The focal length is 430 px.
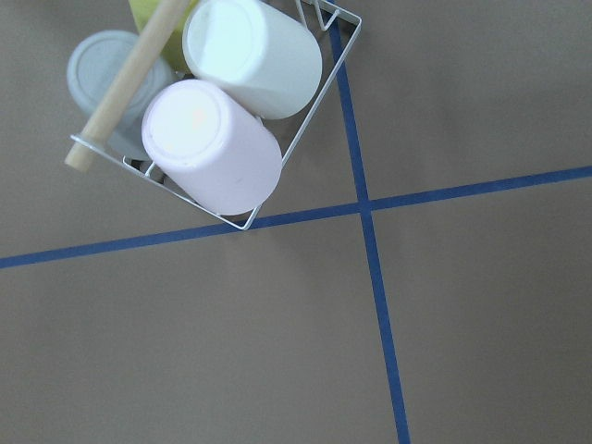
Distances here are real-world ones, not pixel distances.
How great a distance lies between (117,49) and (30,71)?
251 mm

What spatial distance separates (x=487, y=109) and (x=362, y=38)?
136 millimetres

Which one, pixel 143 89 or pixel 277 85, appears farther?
pixel 277 85

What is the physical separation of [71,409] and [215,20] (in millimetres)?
364

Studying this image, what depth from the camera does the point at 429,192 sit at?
15.51 inches

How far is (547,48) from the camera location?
0.40 meters

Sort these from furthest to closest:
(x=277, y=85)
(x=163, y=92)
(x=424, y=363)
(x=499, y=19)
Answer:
(x=499, y=19) → (x=424, y=363) → (x=277, y=85) → (x=163, y=92)

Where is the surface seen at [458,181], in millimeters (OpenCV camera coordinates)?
(148, -39, 393)

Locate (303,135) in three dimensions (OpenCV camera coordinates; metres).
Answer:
(0.007, -0.085, 0.409)

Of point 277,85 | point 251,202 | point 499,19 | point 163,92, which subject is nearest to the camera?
point 163,92

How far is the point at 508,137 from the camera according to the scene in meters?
0.39

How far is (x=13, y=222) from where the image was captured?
16.64 inches

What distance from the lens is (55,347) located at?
407mm

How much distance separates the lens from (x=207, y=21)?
0.26 meters

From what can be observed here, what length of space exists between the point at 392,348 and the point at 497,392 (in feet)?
0.31

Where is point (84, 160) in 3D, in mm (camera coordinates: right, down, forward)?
(-118, -36, 239)

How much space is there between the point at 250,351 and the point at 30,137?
30.5 cm

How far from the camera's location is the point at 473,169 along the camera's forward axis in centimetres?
39.3

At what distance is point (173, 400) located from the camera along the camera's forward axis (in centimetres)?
39.3

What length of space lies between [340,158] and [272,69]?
150mm

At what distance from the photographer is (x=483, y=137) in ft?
1.30

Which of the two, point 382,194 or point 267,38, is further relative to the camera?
point 382,194
